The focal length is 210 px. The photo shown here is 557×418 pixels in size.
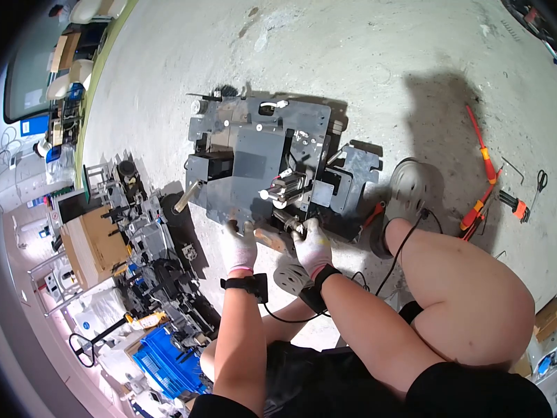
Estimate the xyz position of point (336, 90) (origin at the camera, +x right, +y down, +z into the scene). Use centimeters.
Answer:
(17.2, -37.2, 57.7)

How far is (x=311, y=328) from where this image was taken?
881 millimetres

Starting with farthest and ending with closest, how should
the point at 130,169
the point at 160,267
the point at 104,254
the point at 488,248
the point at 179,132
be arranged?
the point at 104,254 > the point at 130,169 > the point at 179,132 > the point at 160,267 > the point at 488,248

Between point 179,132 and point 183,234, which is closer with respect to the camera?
point 179,132

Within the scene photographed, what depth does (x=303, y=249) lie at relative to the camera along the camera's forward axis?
1.621 feet

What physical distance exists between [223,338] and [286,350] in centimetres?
22.1

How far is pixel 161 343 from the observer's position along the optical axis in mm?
1212

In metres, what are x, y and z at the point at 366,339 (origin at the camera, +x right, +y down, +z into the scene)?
(0.134, 0.200, 0.265)

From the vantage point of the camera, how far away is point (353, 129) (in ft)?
1.942

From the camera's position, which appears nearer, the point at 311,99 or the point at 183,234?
the point at 311,99

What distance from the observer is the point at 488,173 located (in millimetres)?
384

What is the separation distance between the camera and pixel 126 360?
54.46 inches

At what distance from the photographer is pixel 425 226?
0.563m

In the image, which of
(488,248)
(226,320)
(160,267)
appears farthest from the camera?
(160,267)

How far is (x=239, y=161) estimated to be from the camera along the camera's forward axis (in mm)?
616

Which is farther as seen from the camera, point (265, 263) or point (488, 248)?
point (265, 263)

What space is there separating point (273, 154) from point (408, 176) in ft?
1.208

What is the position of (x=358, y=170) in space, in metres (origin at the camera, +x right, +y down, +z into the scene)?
(0.210, -0.104, 0.536)

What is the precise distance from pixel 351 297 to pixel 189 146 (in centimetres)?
94.5

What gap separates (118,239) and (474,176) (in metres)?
2.323

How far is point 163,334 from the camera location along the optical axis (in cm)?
119.9

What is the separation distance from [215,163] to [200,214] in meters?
0.527

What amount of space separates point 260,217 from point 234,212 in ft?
0.318
